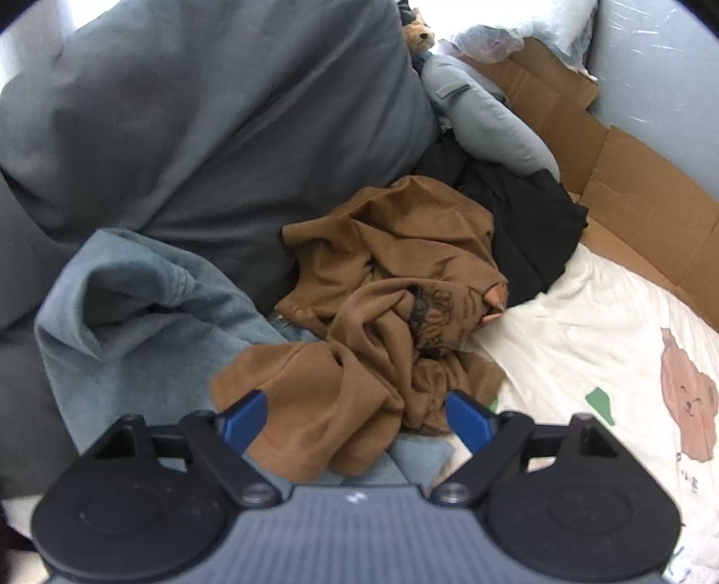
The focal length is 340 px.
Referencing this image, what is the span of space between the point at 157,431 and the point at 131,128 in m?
0.240

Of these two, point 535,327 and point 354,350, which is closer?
point 354,350

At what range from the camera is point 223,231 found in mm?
299

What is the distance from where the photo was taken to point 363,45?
26.5 cm

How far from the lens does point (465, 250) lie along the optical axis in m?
0.365

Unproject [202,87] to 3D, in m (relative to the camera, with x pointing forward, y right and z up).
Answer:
(0.215, -0.133, 0.192)

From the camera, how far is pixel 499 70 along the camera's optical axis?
456 millimetres

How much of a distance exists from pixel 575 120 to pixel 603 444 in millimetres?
654

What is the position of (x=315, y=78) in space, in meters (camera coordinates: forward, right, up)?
(0.267, -0.041, 0.228)

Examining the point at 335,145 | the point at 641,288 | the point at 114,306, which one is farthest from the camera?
the point at 641,288

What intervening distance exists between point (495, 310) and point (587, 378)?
17.4cm

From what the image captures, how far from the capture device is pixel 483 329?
0.366 metres

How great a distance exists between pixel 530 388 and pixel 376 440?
0.192 metres

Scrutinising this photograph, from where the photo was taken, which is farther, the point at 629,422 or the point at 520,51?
the point at 520,51

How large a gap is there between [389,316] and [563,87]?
0.560 meters

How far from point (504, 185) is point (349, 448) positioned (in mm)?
384

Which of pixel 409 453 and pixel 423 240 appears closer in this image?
pixel 409 453

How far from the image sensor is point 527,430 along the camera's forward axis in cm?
8.2

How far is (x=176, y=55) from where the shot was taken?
0.591 ft

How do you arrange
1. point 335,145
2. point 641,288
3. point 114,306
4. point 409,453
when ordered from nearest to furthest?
1. point 114,306
2. point 409,453
3. point 335,145
4. point 641,288

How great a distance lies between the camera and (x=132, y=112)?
0.588ft

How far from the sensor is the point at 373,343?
0.910ft

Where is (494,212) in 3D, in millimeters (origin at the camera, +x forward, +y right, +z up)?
(399, 181, 130)
